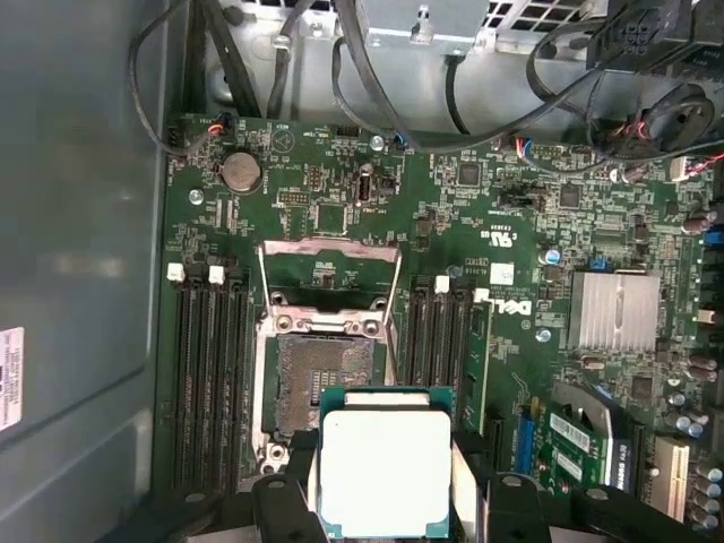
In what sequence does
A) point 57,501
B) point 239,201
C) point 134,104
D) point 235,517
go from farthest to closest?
point 239,201 → point 134,104 → point 57,501 → point 235,517

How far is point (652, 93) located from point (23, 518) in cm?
36.2

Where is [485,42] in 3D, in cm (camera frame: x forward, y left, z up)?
(25.7, -7.2, 13.6)

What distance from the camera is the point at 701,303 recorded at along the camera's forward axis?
0.847ft

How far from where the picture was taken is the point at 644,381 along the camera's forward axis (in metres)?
0.26

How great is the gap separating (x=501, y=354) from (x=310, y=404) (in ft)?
0.36

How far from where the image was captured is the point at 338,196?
24.6 cm

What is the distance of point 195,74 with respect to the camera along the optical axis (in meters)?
0.25

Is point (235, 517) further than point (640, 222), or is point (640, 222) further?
point (640, 222)

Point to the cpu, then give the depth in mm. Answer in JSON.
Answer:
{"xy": [385, 468], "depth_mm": 143}

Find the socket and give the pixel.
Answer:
(326,386)

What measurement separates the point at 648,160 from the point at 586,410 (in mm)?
142

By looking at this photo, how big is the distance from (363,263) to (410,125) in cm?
8.5

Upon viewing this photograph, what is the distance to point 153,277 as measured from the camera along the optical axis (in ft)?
0.77

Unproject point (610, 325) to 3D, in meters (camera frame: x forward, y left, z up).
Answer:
(0.245, -0.137, -0.027)

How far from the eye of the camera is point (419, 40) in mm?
166

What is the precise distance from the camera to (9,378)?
135 mm

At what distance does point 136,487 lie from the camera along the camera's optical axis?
0.786ft
